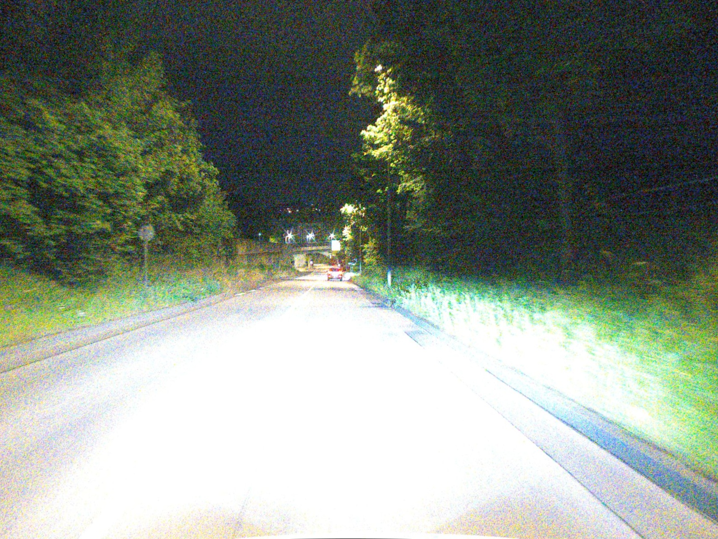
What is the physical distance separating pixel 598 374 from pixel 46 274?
55.2ft

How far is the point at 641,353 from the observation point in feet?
27.8

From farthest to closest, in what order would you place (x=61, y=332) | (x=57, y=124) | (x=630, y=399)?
(x=57, y=124), (x=61, y=332), (x=630, y=399)

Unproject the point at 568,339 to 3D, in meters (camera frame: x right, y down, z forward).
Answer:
(2.92, 0.93, 10.14)

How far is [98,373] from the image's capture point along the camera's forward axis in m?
10.4

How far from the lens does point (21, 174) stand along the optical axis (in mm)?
15228

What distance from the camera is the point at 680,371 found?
7310mm

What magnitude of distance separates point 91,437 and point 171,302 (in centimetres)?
1836

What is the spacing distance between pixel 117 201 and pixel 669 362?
54.3 ft

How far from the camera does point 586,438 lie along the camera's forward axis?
6676mm

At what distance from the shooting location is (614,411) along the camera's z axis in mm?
6622

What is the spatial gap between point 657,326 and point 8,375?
889cm

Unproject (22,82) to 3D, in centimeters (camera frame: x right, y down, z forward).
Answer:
(-827, -437, 1766)

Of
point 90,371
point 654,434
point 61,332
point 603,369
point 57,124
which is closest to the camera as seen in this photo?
point 654,434

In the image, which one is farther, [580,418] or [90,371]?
[90,371]

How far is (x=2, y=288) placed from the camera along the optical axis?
50.6 ft

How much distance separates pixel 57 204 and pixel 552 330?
12.9 meters

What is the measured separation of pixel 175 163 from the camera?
2316 centimetres

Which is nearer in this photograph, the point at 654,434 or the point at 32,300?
the point at 654,434

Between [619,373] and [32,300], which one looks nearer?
[619,373]

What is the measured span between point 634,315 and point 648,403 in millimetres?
4348

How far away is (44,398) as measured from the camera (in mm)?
8276

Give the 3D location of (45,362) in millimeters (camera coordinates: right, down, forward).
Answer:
(-4929, 1396, 11317)
